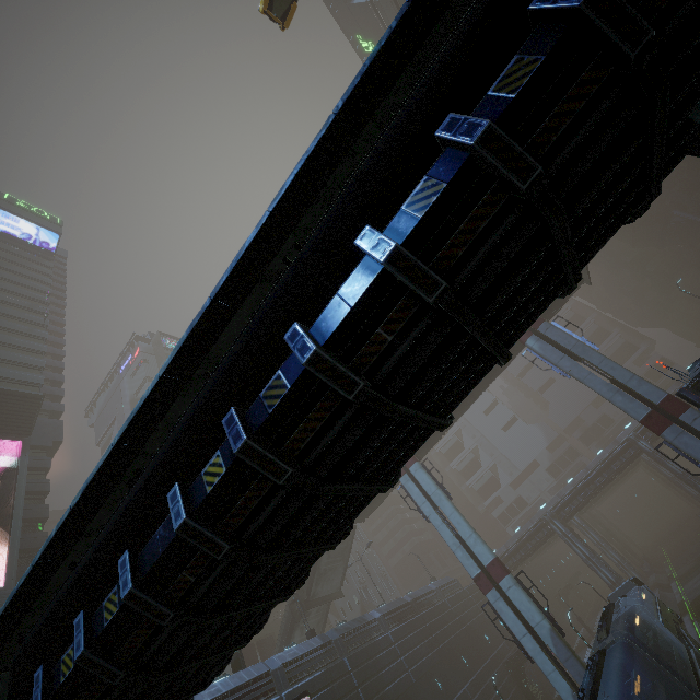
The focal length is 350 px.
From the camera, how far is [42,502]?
34531 mm

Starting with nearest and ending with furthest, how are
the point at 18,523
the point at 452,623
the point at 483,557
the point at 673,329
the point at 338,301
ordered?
the point at 338,301 < the point at 483,557 < the point at 18,523 < the point at 452,623 < the point at 673,329

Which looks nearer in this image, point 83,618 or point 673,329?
point 83,618

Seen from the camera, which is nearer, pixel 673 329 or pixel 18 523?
pixel 18 523

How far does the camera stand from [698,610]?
105 ft

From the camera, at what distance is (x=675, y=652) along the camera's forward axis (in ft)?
55.9

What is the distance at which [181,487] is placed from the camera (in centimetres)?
453

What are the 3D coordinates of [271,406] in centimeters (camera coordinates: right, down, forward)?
(-90, 65, 404)

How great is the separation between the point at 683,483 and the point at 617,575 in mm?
20298

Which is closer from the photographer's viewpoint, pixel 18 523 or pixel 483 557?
pixel 483 557

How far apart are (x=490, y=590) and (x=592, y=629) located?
4474 centimetres

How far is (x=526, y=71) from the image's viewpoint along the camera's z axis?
3.24 metres

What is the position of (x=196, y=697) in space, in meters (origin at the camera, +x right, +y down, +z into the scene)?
(-8.27, 18.68, 18.83)

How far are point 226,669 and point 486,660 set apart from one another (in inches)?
1072

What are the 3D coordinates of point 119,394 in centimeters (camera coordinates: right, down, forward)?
(-4880, 939, 7419)

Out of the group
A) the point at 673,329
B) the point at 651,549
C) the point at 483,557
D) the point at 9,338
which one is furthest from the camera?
the point at 673,329

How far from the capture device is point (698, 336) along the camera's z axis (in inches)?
2820

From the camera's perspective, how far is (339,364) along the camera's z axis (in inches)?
147

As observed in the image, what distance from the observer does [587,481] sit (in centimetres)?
4156

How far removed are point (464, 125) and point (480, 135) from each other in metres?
0.25

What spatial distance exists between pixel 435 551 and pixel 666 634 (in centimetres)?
6280

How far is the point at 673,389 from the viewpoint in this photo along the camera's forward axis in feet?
166

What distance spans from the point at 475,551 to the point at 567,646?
609 centimetres
